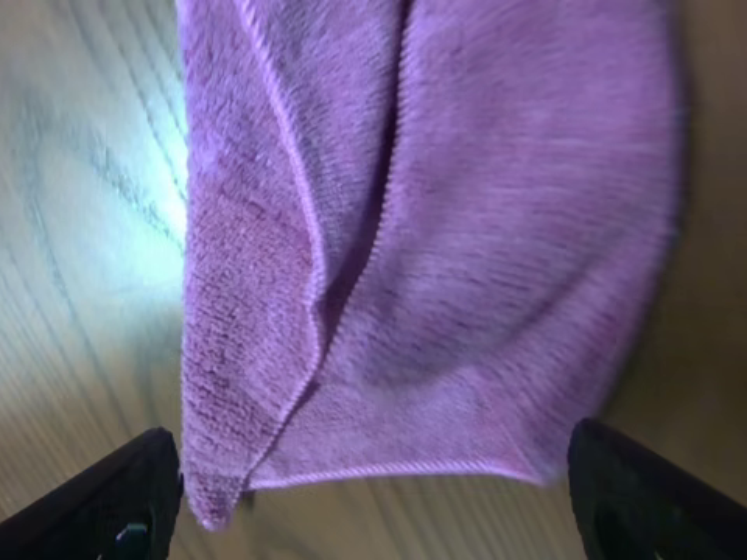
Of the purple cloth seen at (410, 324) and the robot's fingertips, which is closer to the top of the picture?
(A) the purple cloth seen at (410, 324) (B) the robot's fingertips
(A)
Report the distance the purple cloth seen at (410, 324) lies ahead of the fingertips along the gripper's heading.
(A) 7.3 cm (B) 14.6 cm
(A)
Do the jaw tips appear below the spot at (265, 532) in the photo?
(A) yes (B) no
(B)
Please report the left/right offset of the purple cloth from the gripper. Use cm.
right by 1.5 cm
